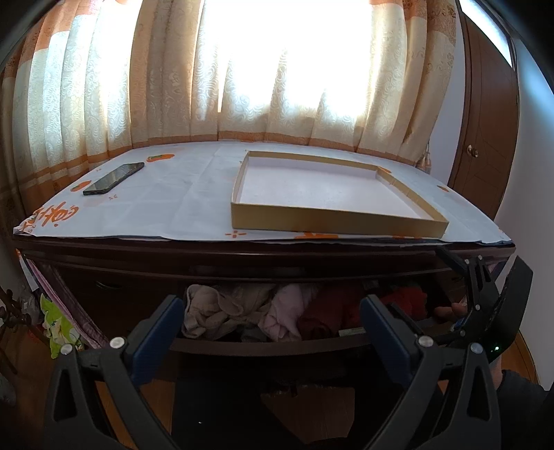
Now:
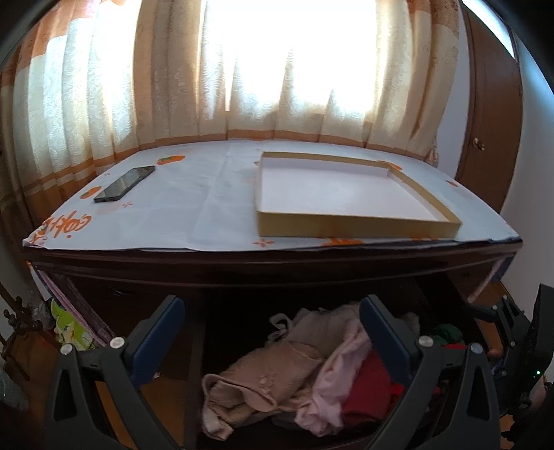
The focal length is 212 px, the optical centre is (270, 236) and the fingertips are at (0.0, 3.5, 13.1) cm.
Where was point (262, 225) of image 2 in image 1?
[235, 217]
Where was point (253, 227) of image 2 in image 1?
[229, 221]
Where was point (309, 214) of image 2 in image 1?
[282, 206]
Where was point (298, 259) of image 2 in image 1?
[270, 251]
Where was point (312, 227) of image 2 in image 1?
[286, 220]
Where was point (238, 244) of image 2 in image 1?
[211, 235]
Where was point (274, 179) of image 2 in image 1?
[258, 176]
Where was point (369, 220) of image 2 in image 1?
[347, 215]
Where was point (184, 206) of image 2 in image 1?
[165, 200]
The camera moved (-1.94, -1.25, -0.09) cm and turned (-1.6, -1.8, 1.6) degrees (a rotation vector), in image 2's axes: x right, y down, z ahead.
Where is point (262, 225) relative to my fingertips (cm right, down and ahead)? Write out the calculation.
Match in image 1: (235, 217)
Lens distortion: small
With the camera's turn undone = (235, 217) rotated by (1.6, 1.8, -1.6) degrees = (241, 212)
Parallax in x = 241 - 262 = -21 px
Pixels from centre = 241 - 270 = -29 px
Depth = (focal length * move right - pixels from centre * move ahead) / parallax = (212 * (-1.94) - (-29) * (-0.09)) / (-21) = (-411.28 - 2.61) / (-21) = -413.89 / (-21) = 19.7 cm
Right of the camera = (x - centre x) * depth / focal length = (262 - 270) * 19.7 / 212 = -0.7 cm
Down from the camera = (y - centre y) * depth / focal length = (225 - 236) * 19.7 / 212 = -1.0 cm
Offset = (right, down, depth) - fingertips = (-0.7, -1.0, 19.7) - (0.0, 3.5, 13.1) = (-0.7, -4.5, 6.6) cm
Would closing now pinch that exact spot? no
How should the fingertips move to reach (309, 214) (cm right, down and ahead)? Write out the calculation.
Match in image 1: (282, 206)
Lens distortion: small
With the camera's turn undone = (282, 206) rotated by (1.6, 1.8, -1.6) degrees = (288, 199)
Parallax in x = 288 - 309 = -21 px
Pixels from centre = 288 - 270 = 18 px
Depth = (focal length * move right - pixels from centre * move ahead) / parallax = (212 * (-1.94) - 18 * (-0.09)) / (-21) = (-411.28 - (-1.62)) / (-21) = -409.66 / (-21) = 19.5 cm
Right of the camera = (x - centre x) * depth / focal length = (309 - 270) * 19.5 / 212 = 3.6 cm
Down from the camera = (y - centre y) * depth / focal length = (214 - 236) * 19.5 / 212 = -2.0 cm
Offset = (right, down, depth) - fingertips = (3.6, -2.0, 19.5) - (0.0, 3.5, 13.1) = (3.6, -5.5, 6.4) cm
Would closing now pinch that exact spot? no
